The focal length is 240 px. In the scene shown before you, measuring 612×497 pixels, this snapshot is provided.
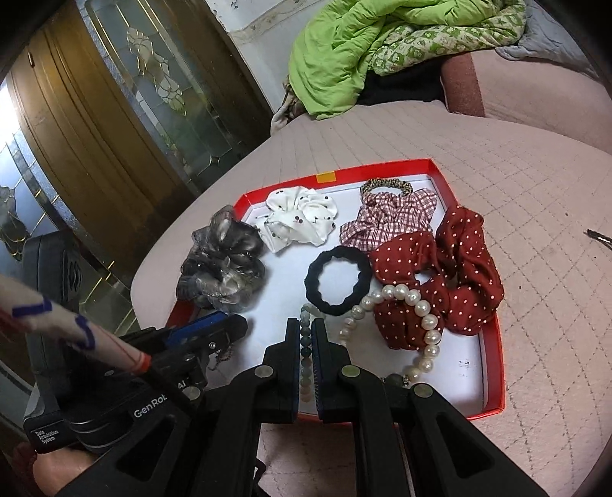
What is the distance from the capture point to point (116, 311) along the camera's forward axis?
2.317 ft

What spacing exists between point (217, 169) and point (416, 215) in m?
0.950

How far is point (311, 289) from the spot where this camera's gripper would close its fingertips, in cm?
5.6

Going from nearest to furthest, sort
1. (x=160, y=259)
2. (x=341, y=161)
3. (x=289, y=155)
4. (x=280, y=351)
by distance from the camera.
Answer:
(x=280, y=351) < (x=341, y=161) < (x=160, y=259) < (x=289, y=155)

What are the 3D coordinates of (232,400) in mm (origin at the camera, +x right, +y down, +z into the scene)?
(-20, 40, 58)

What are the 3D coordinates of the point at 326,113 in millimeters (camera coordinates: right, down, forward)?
(69, -409, 544)

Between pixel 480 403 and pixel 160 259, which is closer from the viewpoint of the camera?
pixel 480 403

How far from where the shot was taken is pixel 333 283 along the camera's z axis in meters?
0.183

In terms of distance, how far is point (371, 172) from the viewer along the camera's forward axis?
0.259 metres

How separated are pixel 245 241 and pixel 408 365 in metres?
0.170

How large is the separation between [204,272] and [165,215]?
77.4 cm

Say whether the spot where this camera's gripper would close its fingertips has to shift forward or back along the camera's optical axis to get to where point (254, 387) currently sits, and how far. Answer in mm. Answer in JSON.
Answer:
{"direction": "back", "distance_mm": 64}

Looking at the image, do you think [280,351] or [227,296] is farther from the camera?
[227,296]

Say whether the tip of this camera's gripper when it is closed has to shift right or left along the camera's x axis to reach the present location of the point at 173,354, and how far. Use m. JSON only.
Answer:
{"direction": "left", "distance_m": 0.071}

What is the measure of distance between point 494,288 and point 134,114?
40.77 inches

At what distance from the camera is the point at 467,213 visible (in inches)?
4.69

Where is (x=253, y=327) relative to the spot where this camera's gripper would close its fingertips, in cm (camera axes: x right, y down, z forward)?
(-4.1, 1.7, 5.9)

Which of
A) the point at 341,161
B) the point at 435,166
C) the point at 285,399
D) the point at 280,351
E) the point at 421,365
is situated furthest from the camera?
the point at 341,161

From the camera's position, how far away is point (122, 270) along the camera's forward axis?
0.702 metres

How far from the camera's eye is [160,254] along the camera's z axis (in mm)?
429

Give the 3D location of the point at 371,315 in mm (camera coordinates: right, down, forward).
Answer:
(47, 36, 153)

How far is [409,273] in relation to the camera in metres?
0.139

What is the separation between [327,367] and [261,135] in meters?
1.163

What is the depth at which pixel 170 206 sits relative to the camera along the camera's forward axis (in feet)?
2.621

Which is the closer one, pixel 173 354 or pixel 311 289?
pixel 173 354

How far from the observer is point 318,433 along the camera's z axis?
0.389 feet

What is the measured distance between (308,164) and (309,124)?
0.916 feet
